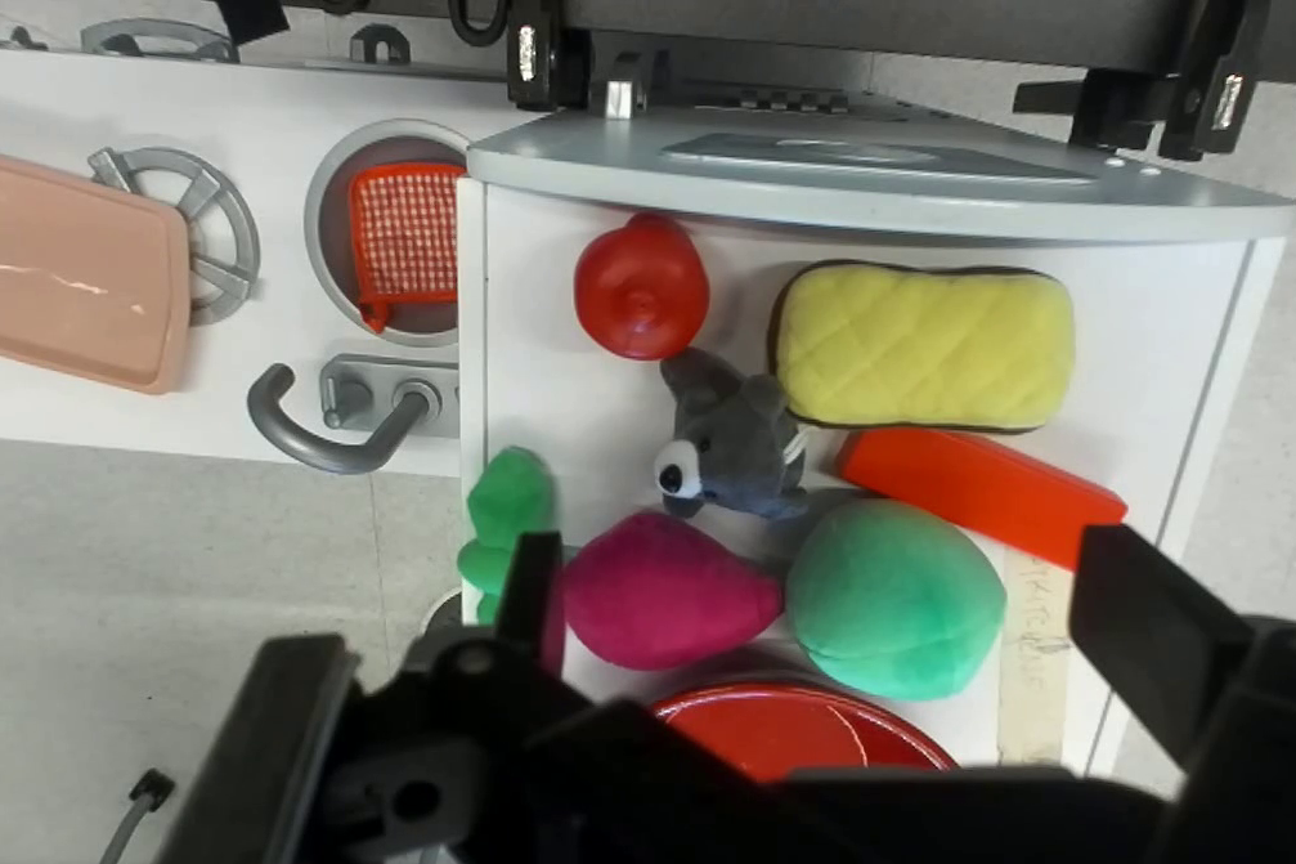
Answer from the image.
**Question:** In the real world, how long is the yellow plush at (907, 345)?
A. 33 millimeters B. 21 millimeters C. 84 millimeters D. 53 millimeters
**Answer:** C

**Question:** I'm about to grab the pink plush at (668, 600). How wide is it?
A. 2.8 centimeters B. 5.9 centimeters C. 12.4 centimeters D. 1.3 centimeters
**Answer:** B

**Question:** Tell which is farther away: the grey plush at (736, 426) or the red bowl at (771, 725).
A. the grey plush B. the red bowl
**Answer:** B

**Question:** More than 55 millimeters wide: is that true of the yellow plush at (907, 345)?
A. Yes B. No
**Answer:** B

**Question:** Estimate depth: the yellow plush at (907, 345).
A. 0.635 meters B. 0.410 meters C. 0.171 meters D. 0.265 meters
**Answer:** D

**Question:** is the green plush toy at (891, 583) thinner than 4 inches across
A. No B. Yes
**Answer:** B

